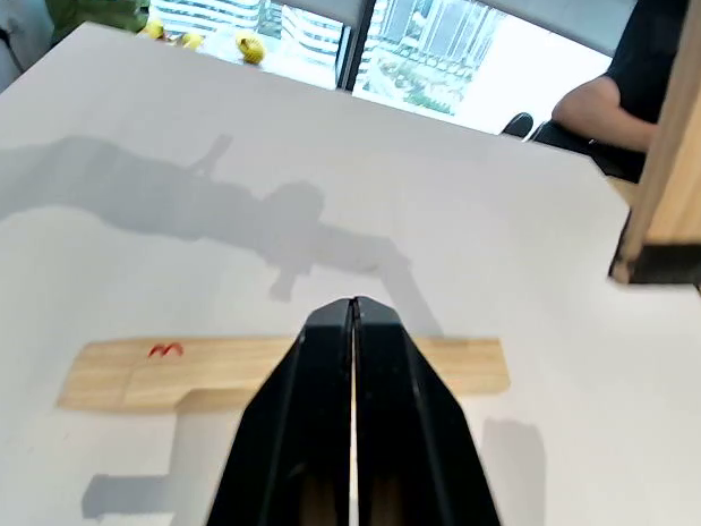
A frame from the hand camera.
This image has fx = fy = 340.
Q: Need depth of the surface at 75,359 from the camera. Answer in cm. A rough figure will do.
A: About 17 centimetres from the camera.
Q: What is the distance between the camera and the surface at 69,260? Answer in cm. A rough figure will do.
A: That's 21 centimetres.
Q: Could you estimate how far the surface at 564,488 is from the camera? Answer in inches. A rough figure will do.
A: Depth: 8 inches.
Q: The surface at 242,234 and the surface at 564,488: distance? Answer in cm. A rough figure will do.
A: Just about 27 centimetres.
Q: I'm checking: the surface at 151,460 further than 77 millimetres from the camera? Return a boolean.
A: True
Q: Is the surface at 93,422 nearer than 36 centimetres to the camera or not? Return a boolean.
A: True
